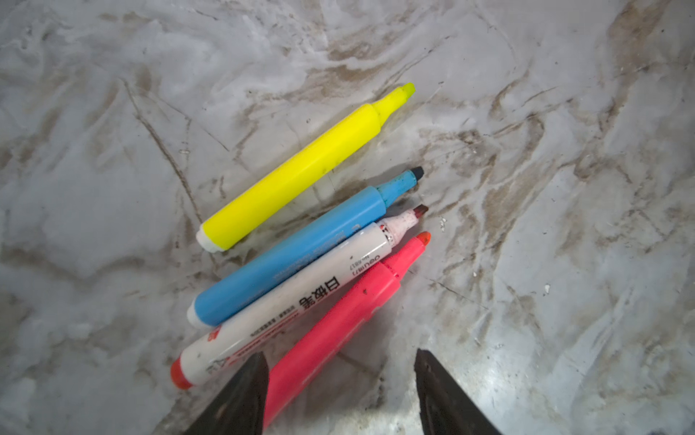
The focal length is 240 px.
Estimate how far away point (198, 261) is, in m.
0.12
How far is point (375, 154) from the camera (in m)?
0.13
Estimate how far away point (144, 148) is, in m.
0.12
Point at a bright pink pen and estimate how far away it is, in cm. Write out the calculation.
Pixel: (312, 352)
Opposite edges: (328, 312), (352, 335)
Apparent size = sqrt((352 - 328)^2 + (335 - 312)^2) = 33 px
Physical size ≈ 1.4 cm
Distance = focal length * physical size / apparent size = 240 * 1.4 / 33 = 10.2 cm
